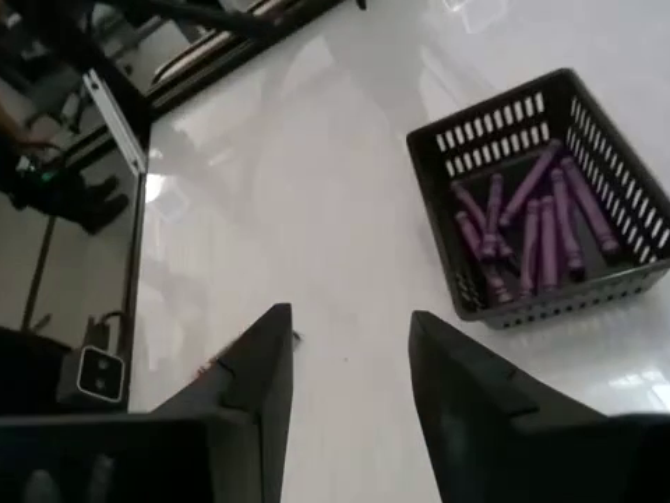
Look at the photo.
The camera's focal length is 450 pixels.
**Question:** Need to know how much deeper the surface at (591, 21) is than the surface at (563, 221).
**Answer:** Around 9.2 cm deeper.

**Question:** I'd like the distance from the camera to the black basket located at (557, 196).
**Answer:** Looks like 30.4 cm.

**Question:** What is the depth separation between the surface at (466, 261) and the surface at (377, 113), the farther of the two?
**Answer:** About 14.7 cm further away.

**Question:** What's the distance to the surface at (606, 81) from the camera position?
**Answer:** Maybe 34.9 cm.

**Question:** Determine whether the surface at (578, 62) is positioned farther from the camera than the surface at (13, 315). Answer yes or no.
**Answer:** no

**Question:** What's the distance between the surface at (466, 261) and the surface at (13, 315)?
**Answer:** About 227.1 cm apart.

